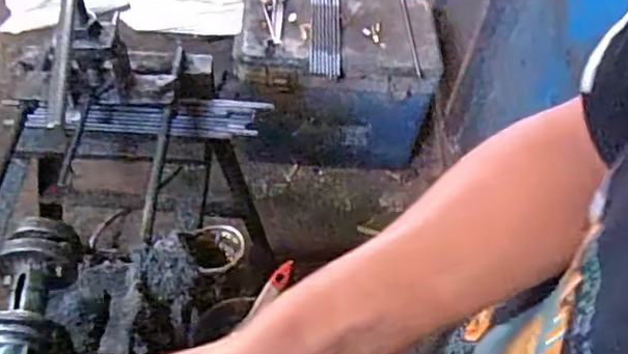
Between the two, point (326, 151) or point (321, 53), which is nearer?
point (321, 53)

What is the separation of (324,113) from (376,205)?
0.38 metres

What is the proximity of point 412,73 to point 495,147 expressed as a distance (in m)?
1.20

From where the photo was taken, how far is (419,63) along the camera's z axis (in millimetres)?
1568

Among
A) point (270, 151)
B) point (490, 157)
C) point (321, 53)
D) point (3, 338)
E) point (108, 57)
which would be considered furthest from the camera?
point (270, 151)

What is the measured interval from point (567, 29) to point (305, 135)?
2.208 feet

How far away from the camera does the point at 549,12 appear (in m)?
1.32

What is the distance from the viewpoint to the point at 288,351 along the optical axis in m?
0.34

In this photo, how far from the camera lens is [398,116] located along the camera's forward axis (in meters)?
1.66

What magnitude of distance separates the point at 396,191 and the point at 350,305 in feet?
5.00

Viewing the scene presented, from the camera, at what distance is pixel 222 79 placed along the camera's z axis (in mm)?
1912

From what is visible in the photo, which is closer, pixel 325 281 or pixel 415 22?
pixel 325 281

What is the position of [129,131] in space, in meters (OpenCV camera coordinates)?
(-0.280, -0.069, 0.969)

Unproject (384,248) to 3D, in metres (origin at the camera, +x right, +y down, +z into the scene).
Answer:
(0.040, 0.040, 0.369)

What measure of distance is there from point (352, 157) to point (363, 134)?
87mm

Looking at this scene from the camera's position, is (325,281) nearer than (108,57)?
Yes

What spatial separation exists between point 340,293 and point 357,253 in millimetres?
27

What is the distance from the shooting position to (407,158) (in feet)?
5.96

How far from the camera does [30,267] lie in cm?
69.2

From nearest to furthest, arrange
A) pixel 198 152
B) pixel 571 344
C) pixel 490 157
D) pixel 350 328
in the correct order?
pixel 571 344 → pixel 350 328 → pixel 490 157 → pixel 198 152

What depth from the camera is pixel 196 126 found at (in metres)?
0.99

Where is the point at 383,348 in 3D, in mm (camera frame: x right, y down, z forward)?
(38, 94, 360)

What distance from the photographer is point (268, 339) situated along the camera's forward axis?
34.1 centimetres
